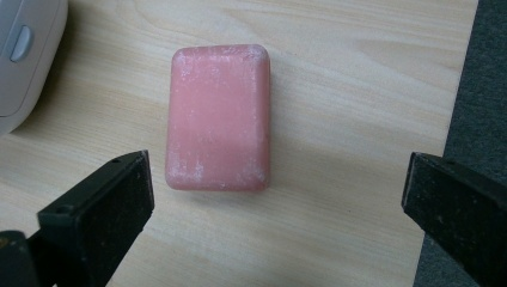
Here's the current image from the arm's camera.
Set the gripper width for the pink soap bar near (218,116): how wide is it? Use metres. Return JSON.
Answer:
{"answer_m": 0.052}
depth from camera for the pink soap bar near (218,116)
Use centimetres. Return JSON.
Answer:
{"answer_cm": 13.0}
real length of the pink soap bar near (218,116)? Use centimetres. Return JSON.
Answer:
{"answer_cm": 7.5}
